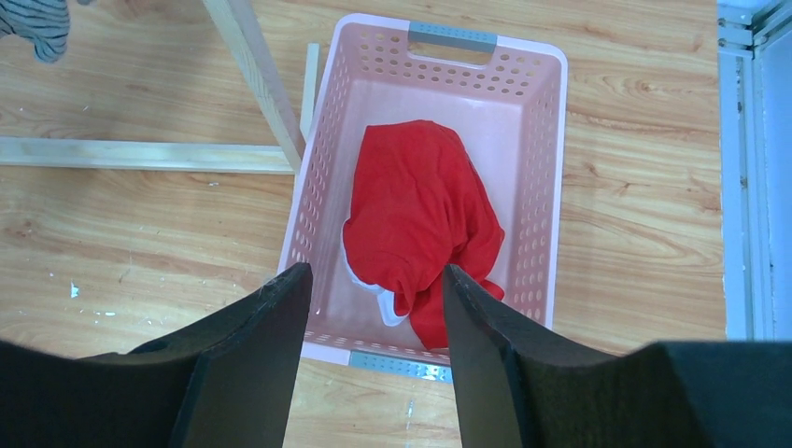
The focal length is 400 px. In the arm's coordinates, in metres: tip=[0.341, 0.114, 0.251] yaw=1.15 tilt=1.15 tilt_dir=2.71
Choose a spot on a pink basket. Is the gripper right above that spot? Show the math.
Pink basket: pixel (542, 168)
Where the gripper would land: (379, 310)
Gap right in the picture ≈ 0.144 m
Gap up in the picture ≈ 0.122 m
Picture right, in the arm's axes = (cos(yaw), sin(yaw)) = (cos(1.15), sin(1.15)) = (0.408, 0.913)
Picture up, in the arm's axes = (-sin(yaw), cos(yaw)) = (-0.913, 0.408)
Move = gap right × picture right + gap up × picture up = 0.144 × (0.408, 0.913) + 0.122 × (-0.913, 0.408) = (-0.053, 0.181) m
Target = tip + move = (0.341, 0.114) + (-0.053, 0.181) = (0.288, 0.295) m
Length of the move = √((-0.053)² + 0.181²) = 0.189 m
Lined up (within 0.02 m)? 0.189 ≥ 0.02, so no
